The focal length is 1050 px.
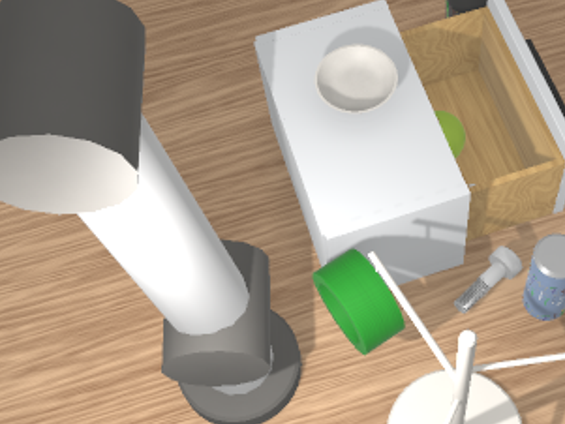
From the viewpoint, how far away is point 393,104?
116.5cm

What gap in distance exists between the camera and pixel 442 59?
1.32 meters

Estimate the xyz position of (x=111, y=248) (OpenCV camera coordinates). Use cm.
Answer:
(-13.6, 2.9, 85.4)

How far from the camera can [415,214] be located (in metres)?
1.11

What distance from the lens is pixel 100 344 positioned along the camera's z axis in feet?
4.17

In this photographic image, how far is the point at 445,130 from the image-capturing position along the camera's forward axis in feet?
4.15

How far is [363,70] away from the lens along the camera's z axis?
1.19 metres

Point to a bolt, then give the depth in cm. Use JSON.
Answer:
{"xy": [488, 278], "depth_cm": 122.4}

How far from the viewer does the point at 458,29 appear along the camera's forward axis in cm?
127.7

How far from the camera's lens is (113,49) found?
27.68 inches
